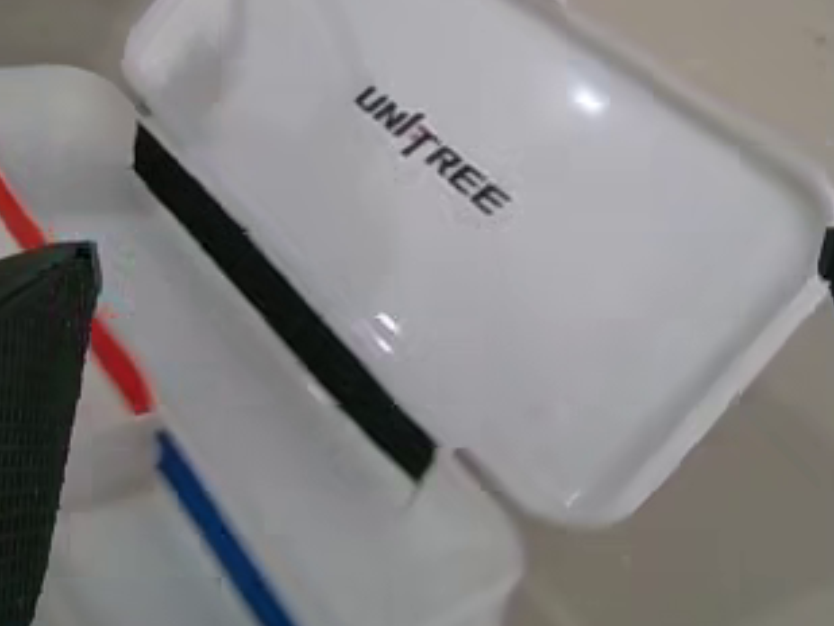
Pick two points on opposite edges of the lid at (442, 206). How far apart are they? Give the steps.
Physical span ≈ 8.9 cm
Edges: (340, 336), (585, 27)
Span in the image = √((585 - 340)² + (336 - 27)²) = 394 px
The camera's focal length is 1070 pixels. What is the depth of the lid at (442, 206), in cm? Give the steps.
Distance from the camera = focal length × physical span / span in the image = 1070 × 8.9 / 394 = 24.2 cm
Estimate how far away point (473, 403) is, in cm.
22.6
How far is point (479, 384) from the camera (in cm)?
22.7
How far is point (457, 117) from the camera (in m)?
0.246
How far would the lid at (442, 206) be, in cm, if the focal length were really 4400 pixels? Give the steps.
Distance from the camera = focal length × physical span / span in the image = 4400 × 8.9 / 394 = 99.4 cm
